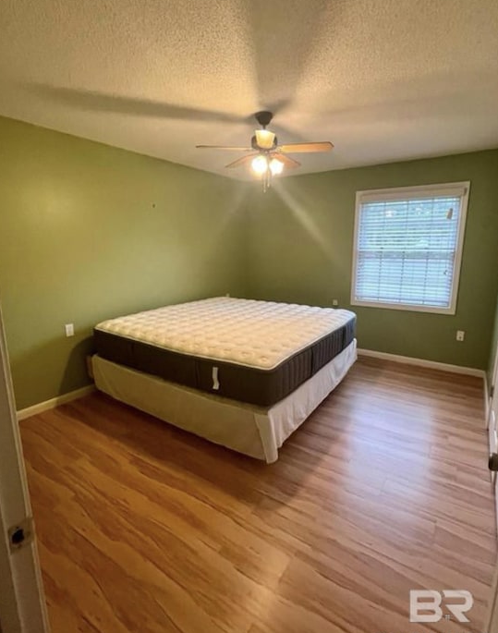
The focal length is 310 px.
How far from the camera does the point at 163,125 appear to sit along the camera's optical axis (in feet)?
8.56

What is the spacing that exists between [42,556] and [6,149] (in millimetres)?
2761

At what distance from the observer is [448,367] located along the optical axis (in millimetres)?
3554

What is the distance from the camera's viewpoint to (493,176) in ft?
10.0

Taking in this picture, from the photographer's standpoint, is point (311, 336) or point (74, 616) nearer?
point (74, 616)

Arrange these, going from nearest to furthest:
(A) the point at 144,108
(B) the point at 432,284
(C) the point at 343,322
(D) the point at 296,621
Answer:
1. (D) the point at 296,621
2. (A) the point at 144,108
3. (C) the point at 343,322
4. (B) the point at 432,284

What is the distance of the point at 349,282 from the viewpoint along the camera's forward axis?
13.7ft

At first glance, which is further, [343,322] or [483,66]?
[343,322]

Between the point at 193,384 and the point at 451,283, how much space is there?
3.04 metres

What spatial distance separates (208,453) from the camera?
226 centimetres

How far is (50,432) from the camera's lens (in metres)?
2.57

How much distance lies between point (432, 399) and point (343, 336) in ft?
3.33

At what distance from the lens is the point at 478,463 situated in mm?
2057

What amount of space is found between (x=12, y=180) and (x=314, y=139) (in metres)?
2.58

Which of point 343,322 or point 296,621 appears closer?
point 296,621

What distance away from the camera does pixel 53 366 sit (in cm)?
295

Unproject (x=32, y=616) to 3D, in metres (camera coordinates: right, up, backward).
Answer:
(-0.40, -0.56, -0.61)

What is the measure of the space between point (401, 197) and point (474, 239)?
913 millimetres

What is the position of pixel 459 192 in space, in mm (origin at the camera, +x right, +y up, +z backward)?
(2250, 1321, -3229)

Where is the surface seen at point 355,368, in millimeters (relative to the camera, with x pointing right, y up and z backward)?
(1279, -614, -3713)

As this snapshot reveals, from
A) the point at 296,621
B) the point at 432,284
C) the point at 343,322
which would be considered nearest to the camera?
the point at 296,621

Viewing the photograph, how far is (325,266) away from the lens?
14.2 feet

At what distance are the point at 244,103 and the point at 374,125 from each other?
1122mm
